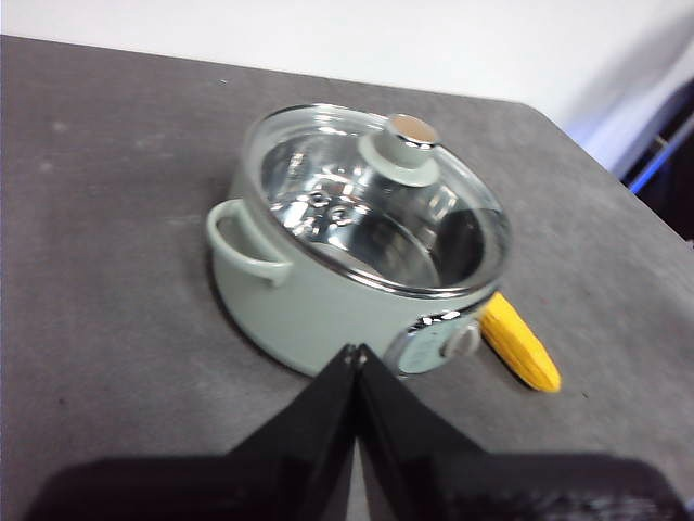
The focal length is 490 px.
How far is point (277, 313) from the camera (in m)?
0.362
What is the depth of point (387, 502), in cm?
8.6
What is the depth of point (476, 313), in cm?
37.7
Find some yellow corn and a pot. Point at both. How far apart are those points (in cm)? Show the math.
Yellow corn: pixel (506, 333), depth ≈ 50.0 cm
Pot: pixel (355, 233), depth ≈ 53.3 cm
Difference in the image plane ≈ 18.5 cm
Depth difference = 53.3 - 50.0 = 3.3 cm
Distance = sqrt(difference in the image plane^2 + depth difference^2) = sqrt(18.5^2 + 3.3^2) = 18.8 cm
